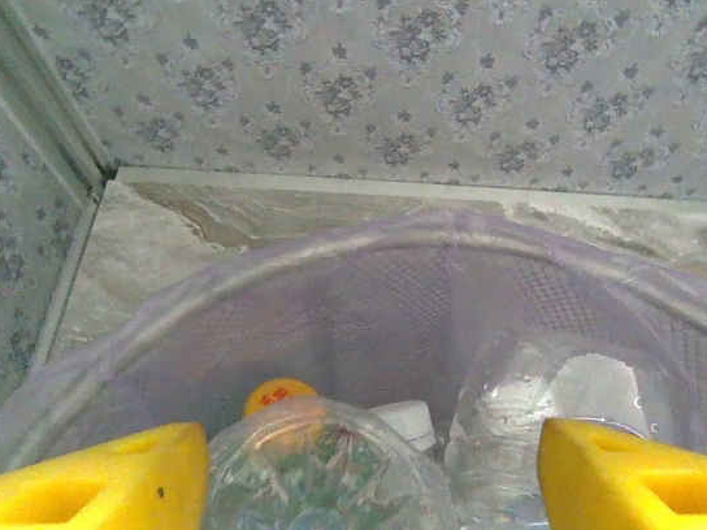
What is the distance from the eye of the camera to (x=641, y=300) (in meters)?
0.157

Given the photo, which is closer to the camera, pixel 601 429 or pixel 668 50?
pixel 601 429

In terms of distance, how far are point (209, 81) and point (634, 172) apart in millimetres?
417

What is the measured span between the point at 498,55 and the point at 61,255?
450 mm

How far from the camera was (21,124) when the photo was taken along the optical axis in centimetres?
43.4

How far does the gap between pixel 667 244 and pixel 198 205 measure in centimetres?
46.3

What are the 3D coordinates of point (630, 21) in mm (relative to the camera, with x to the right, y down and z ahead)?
(200, -176, 358)

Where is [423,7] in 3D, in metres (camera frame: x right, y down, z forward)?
(0.050, -0.184, 0.358)

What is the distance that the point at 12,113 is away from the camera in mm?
422

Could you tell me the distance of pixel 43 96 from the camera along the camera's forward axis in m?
0.425

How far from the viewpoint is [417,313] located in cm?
20.4

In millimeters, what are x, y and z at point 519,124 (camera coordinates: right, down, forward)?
(149, -127, 454)

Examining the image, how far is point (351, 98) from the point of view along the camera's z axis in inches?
17.20

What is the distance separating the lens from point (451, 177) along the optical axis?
1.733 feet

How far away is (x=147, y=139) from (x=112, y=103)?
0.049 metres

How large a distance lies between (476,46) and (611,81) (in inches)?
4.69

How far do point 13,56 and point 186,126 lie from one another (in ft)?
0.460

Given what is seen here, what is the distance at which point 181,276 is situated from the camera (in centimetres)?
46.3

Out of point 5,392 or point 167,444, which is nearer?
point 167,444

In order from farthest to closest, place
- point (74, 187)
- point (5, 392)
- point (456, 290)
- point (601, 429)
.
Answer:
point (74, 187) → point (5, 392) → point (456, 290) → point (601, 429)

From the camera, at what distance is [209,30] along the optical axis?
15.10 inches

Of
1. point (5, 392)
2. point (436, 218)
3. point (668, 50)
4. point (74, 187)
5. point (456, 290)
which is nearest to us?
point (436, 218)
